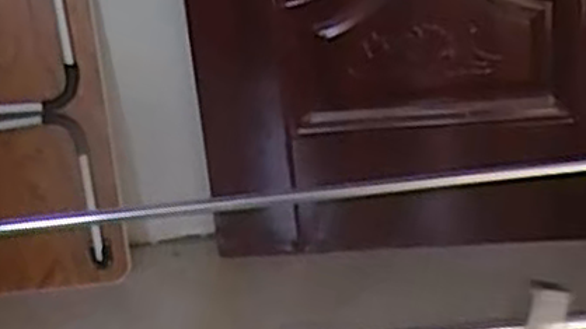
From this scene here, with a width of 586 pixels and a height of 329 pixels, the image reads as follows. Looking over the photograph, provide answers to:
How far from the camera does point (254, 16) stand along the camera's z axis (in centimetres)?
171.4

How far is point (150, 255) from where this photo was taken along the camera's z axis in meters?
1.883

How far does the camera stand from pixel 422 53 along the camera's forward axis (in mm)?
1684

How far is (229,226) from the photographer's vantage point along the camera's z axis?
1.911 m

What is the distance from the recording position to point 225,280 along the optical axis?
1.908 meters

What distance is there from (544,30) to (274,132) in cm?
50.3

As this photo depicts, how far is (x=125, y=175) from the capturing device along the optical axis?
1764 mm

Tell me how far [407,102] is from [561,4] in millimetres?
303

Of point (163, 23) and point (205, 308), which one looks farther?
point (205, 308)

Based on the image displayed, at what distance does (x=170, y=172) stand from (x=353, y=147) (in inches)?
13.35

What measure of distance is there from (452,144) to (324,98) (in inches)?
10.78

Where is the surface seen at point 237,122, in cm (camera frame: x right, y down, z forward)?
(-10.2, -7.7, 177.2)

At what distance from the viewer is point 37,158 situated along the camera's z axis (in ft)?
5.711

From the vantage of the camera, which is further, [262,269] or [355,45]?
[262,269]

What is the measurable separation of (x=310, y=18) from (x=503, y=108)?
1.294ft

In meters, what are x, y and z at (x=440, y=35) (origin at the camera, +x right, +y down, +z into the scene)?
(0.252, -0.220, 1.676)

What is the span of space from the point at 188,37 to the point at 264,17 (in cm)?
13.9

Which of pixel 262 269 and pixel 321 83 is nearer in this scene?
pixel 321 83

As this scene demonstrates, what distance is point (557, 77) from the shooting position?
167.8cm

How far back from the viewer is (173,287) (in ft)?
6.191

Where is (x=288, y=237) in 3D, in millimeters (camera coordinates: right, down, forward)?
(-10, 144, 1922)
